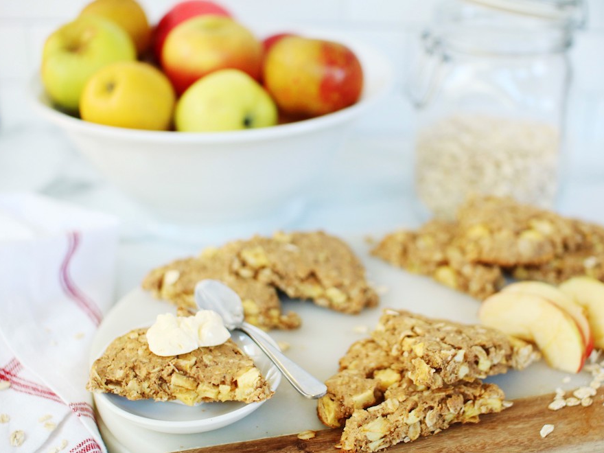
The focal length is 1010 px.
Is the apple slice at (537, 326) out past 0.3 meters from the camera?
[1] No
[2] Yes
[2]
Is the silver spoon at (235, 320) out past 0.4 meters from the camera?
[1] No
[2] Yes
[2]
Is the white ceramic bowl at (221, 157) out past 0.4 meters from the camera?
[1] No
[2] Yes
[2]
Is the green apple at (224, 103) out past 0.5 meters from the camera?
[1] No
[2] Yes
[2]
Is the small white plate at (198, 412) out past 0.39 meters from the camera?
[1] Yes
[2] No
[1]
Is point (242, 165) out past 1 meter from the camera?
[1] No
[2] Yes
[1]
